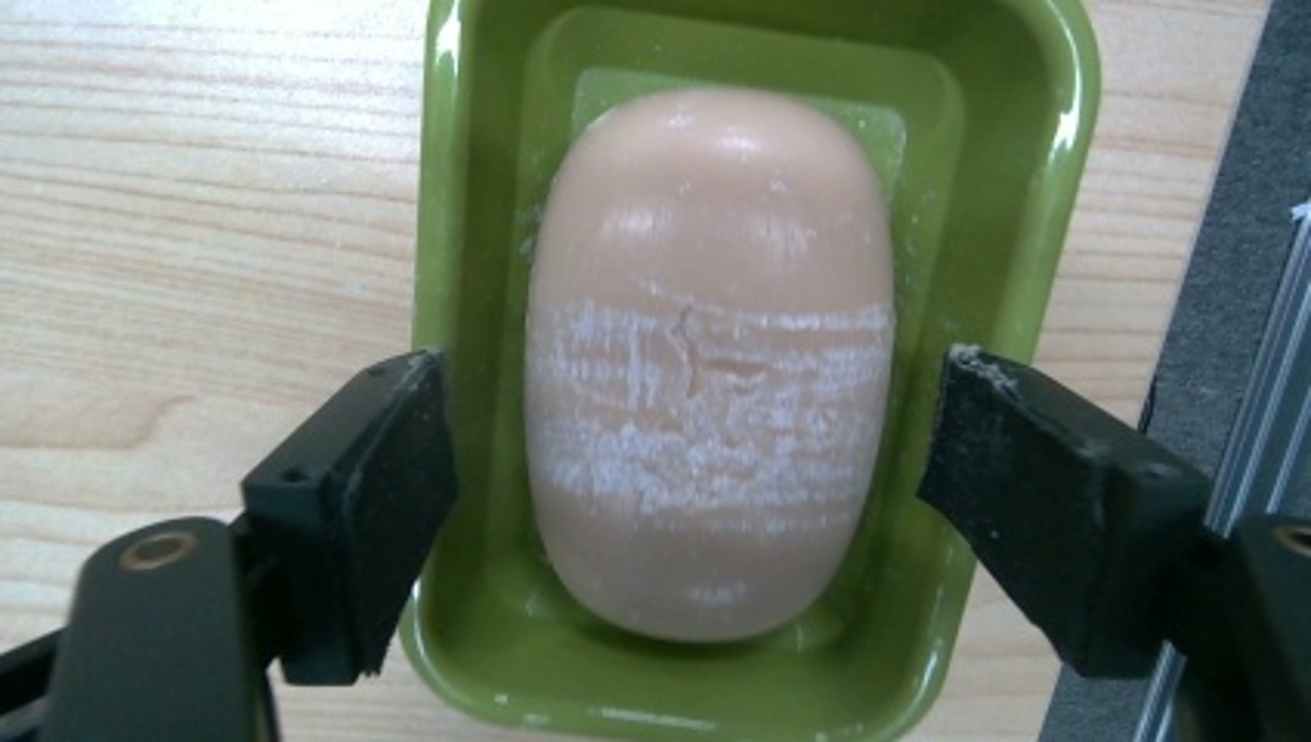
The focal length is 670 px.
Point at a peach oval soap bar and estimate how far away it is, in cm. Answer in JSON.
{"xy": [709, 363], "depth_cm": 8.4}
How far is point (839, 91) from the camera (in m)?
0.12
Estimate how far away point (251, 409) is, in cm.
14.1
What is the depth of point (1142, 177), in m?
0.13
